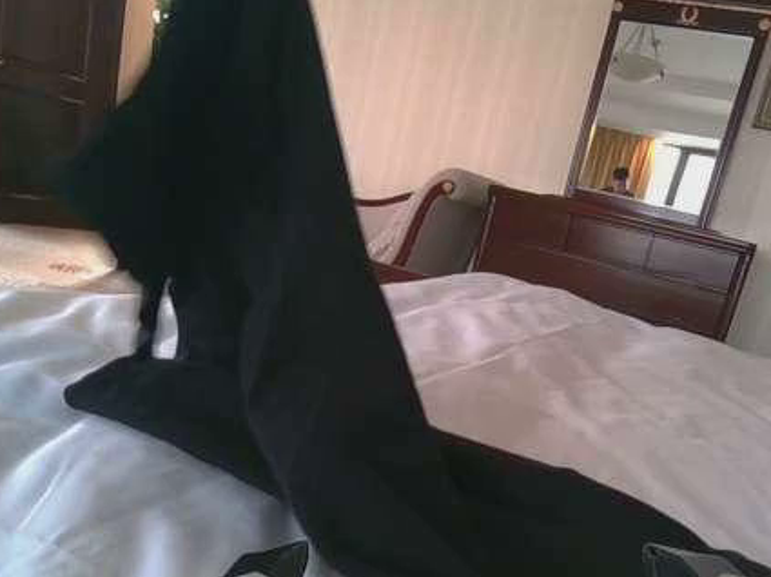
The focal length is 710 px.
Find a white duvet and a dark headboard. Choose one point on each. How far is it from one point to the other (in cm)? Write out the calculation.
White duvet: at (19, 537), depth: about 29.3 cm
Dark headboard: at (655, 271), depth: about 295.7 cm
Offset across the image: about 119.9 cm
Depth offset = 295.7 - 29.3 = 266.4 cm
Total distance = sqrt(offset across the image^2 + depth offset^2) = sqrt(119.9^2 + 266.4^2) = 292.1 cm
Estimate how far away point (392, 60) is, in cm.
373.9
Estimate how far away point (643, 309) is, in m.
3.004
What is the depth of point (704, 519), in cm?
51.3
